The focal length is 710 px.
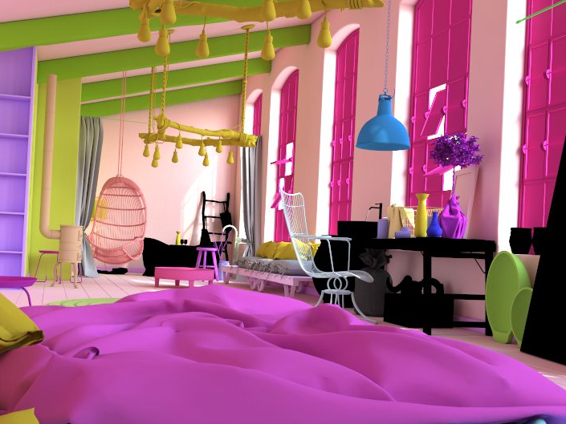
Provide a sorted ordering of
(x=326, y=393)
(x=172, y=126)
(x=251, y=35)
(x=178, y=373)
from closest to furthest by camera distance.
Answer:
1. (x=178, y=373)
2. (x=326, y=393)
3. (x=172, y=126)
4. (x=251, y=35)

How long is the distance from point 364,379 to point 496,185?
4859 millimetres

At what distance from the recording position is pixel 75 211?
1199 cm

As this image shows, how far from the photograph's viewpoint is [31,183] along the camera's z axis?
982 cm

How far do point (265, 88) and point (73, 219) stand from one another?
449cm

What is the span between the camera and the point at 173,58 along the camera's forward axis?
1038 centimetres

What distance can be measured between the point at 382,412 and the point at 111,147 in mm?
13224

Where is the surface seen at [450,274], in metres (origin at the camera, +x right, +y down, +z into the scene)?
(1.60, 0.60, 6.84)

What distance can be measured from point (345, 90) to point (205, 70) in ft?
11.1

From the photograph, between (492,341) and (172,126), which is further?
(172,126)

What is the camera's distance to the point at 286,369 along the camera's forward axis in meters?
1.66

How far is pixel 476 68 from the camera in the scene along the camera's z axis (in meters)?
6.66

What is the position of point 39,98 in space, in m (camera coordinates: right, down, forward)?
(-3.67, -1.71, 10.70)

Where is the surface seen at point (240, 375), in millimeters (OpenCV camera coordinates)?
(-92, 355, 1533)

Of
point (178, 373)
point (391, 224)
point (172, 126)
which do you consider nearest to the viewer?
point (178, 373)

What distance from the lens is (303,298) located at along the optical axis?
9.45 m

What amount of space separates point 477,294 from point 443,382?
4.44 meters

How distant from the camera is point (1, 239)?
28.3 feet

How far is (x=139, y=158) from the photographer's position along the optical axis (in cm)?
1436

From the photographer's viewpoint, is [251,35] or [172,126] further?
[251,35]

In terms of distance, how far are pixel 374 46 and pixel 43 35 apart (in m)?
3.88

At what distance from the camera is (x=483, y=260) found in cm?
635

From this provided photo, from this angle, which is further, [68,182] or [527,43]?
[68,182]
